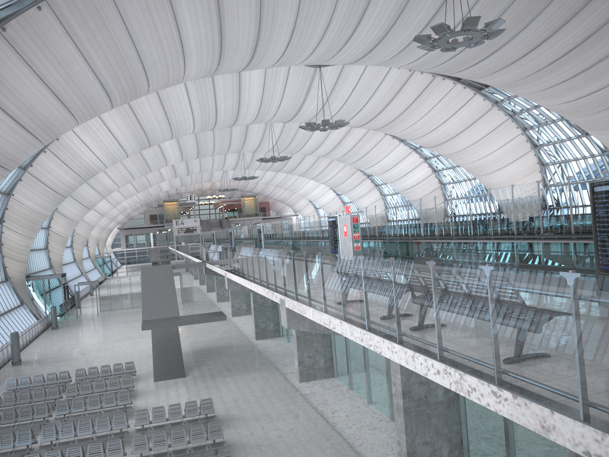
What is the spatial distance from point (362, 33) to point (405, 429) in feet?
75.6

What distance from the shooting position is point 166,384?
23574 mm

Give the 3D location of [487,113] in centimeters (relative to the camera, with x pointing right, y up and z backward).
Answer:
(1690, 1060, -4859)

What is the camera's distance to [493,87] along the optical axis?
4541 cm

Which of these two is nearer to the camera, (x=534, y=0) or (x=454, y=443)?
(x=454, y=443)

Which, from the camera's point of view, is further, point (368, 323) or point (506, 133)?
point (506, 133)

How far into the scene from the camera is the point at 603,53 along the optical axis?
32005mm

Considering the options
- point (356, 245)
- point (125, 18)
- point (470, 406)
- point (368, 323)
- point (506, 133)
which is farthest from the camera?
point (506, 133)

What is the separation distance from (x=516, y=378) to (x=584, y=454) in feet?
2.50

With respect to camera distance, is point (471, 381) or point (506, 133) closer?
point (471, 381)

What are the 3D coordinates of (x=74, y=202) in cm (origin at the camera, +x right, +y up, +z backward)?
(-2544, 293, -5838)

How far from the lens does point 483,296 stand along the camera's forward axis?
4726mm

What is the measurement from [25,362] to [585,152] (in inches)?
1827

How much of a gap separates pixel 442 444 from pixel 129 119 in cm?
3519

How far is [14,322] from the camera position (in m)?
38.3

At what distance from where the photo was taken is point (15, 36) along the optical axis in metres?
21.1

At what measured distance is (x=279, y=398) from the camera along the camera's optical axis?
20.4 metres

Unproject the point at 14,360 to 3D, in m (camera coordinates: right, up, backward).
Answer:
(-16.44, -7.47, -29.91)

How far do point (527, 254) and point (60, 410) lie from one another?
1694 centimetres

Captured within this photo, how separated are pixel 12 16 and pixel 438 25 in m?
16.8

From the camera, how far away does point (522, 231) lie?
13.4 metres

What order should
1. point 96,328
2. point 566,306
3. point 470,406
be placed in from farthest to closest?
point 96,328
point 470,406
point 566,306

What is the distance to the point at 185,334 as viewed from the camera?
3554 cm
